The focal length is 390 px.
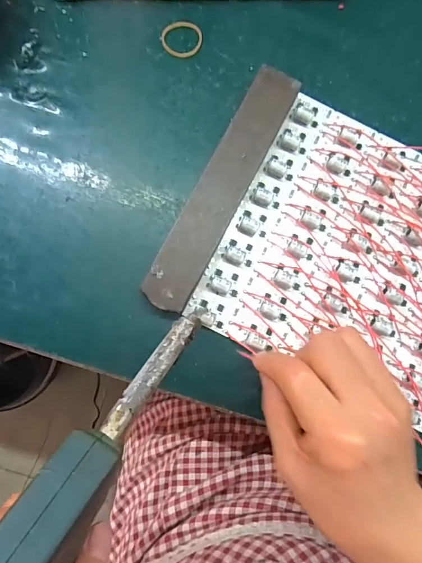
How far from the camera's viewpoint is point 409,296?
29.8 cm

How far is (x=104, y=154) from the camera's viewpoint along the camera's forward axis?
296mm

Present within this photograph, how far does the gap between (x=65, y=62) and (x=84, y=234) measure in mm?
140

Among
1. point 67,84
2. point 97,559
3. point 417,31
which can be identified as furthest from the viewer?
point 417,31

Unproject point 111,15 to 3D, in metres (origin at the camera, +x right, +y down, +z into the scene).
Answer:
(-0.079, -0.213, 0.312)

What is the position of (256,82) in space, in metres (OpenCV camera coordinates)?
(0.035, -0.153, 0.300)

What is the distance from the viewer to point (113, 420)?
0.634 ft

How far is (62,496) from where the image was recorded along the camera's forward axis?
0.161m

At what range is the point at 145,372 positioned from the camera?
0.690 ft

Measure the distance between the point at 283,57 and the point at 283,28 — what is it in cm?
2.6

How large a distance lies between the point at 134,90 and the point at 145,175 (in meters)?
0.070

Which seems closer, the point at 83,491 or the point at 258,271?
the point at 83,491

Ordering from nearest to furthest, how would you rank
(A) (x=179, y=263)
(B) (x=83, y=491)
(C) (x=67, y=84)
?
(B) (x=83, y=491)
(A) (x=179, y=263)
(C) (x=67, y=84)

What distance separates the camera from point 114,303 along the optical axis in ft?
0.916

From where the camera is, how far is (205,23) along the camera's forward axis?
320mm

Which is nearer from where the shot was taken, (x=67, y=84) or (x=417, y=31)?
(x=67, y=84)

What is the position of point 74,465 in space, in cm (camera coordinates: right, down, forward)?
(-5.9, 8.0, 17.0)

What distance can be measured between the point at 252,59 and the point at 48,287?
242mm

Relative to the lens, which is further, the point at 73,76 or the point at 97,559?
the point at 73,76

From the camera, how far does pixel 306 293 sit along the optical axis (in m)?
0.293

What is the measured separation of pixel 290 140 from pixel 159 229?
4.83 inches

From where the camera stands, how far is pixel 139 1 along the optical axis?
31.5 centimetres

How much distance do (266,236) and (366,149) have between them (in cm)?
11.2
